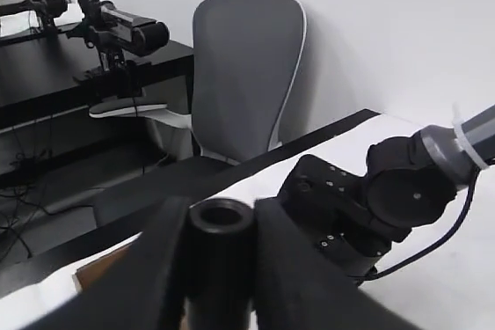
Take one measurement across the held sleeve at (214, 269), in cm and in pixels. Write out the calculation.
Physical size ≈ 1.5 cm
Endpoints: (191, 269), (254, 271)
Size in the image = √((254 − 191)² + (271 − 269)²) = 63 px
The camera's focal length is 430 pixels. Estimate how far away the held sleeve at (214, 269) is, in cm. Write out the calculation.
Distance = focal length × physical size ÷ size in the image = 430 × 1.5 ÷ 63 = 10.2 cm
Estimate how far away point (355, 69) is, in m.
1.027
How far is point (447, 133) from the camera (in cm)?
39.5
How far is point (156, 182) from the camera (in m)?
1.356
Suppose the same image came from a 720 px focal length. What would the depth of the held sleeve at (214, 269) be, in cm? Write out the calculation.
Distance = focal length × physical size ÷ size in the image = 720 × 1.5 ÷ 63 = 17.1 cm
